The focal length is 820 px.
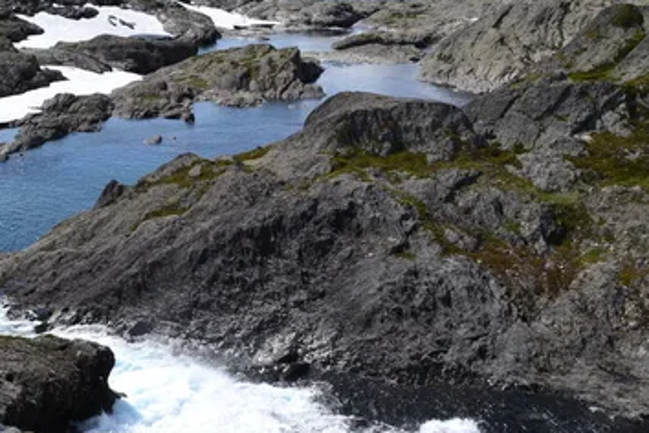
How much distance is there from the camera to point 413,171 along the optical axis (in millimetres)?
63355

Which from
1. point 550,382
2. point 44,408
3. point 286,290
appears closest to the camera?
point 44,408

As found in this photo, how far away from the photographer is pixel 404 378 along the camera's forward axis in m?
49.2

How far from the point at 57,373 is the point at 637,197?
1515 inches

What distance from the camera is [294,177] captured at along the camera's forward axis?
64.2m

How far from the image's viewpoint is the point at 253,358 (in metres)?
52.2

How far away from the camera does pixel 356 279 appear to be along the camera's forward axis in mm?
55236

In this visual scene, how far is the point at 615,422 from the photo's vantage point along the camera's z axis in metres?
43.9

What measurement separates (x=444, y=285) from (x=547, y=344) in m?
7.11

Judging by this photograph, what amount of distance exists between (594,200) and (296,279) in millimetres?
21084

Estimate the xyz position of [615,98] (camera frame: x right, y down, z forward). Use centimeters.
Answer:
(2313, -949, 6654)

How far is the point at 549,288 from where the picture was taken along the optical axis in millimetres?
52766

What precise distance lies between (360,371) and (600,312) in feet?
48.3

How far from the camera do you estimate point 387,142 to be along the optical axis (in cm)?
6756

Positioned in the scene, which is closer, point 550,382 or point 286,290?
point 550,382

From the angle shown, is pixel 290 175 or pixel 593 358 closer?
pixel 593 358

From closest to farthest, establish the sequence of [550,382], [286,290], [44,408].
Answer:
1. [44,408]
2. [550,382]
3. [286,290]

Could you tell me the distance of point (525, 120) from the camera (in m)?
68.2

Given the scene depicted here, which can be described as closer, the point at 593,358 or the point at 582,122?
the point at 593,358

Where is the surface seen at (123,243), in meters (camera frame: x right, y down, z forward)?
(-15.05, 2.00, 60.74)

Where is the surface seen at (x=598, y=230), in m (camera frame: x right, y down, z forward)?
(17.93, 0.84, 55.27)

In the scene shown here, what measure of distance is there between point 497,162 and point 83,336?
109ft

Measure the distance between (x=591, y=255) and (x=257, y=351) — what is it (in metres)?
22.1
